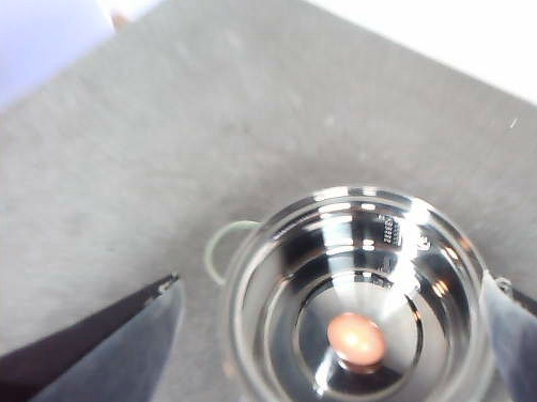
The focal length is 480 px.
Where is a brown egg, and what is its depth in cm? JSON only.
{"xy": [355, 337], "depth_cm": 46.6}
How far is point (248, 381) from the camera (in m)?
0.377
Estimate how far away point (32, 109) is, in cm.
72.6
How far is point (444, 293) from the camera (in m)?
0.436
